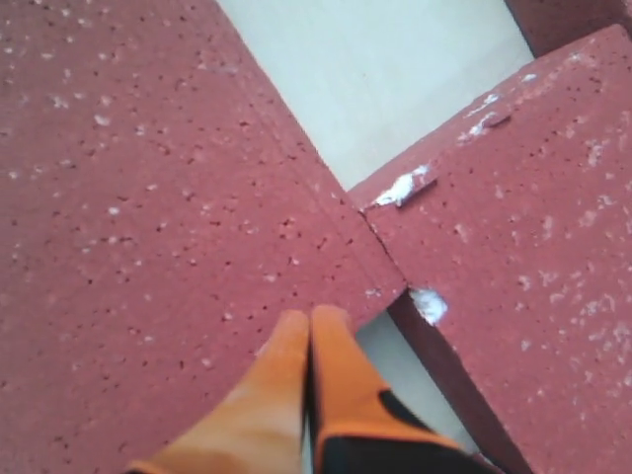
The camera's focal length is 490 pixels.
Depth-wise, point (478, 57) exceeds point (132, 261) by 0.08 metres.
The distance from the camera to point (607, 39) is 0.17 metres.
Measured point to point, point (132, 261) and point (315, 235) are 0.05 metres apart.
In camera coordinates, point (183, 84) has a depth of 0.13 metres.
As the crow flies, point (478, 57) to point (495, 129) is 0.07 metres.
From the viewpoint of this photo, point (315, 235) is 0.15 metres away.
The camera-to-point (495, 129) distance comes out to 0.16 metres.
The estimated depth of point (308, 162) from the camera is 0.14 metres.
